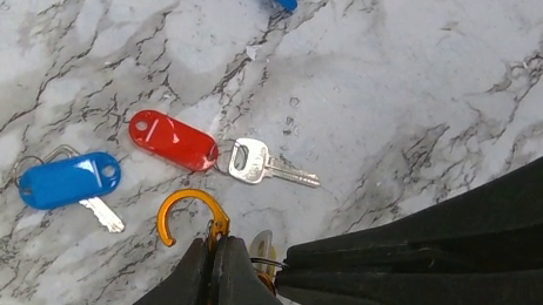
Camera-to-blue-tagged key located at <78, 178> range?
(A) 488 mm
(B) 226 mm
(C) 105 mm
(D) 48 mm
B
Actual length of the blue-tagged key located at <78, 178>, please.
(A) 30 mm
(B) 48 mm
B
Looking at the blue-tagged key located at <78, 178>, how wide is it?
(A) 10 mm
(B) 22 mm
B
What distance is the red-tagged key located at <156, 133> from the camera at?
(A) 239 mm
(B) 428 mm
A
